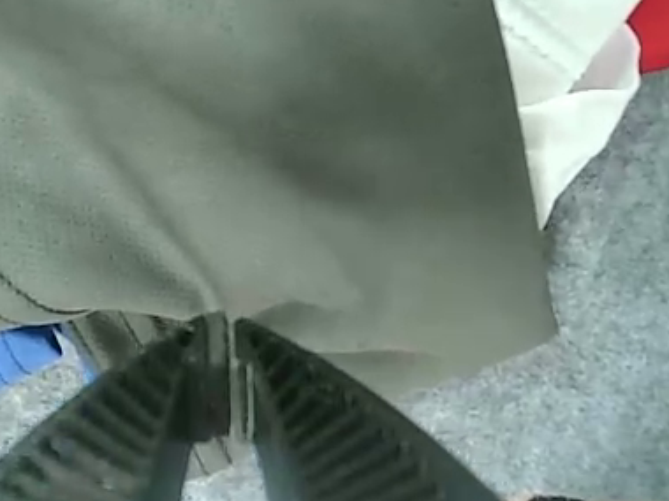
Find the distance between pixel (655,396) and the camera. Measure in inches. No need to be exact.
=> 9
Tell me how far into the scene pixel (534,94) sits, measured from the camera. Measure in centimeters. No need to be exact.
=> 15
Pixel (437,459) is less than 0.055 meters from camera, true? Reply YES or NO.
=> NO
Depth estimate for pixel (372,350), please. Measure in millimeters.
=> 189
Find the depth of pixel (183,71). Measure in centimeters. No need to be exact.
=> 13
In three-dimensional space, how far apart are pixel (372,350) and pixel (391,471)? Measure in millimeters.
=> 92
